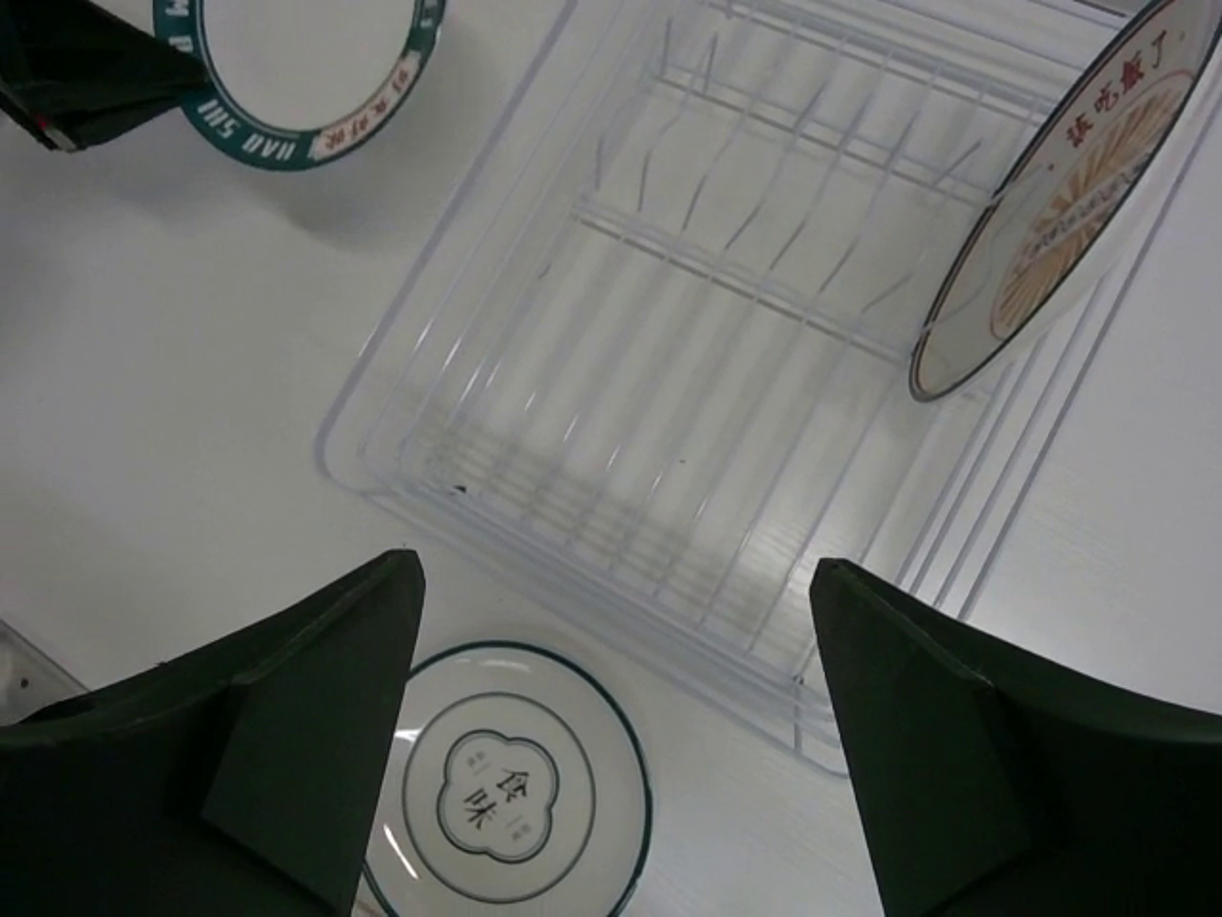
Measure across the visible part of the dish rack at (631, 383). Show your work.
Actual size ≈ 40.2 cm
Edge pixels: (498, 128), (1051, 438)
Size in the image = √((1051 − 498)² + (438 − 128)²) = 634 px
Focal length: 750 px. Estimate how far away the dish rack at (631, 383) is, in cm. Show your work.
Distance from the camera = focal length × actual size ÷ size in the image = 750 × 40.2 ÷ 634 = 47.6 cm
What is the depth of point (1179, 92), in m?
0.274
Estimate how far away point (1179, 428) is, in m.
0.414
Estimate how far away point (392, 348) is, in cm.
49.8
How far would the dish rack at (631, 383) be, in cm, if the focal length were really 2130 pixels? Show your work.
Distance from the camera = focal length × actual size ÷ size in the image = 2130 × 40.2 ÷ 634 = 135.1 cm
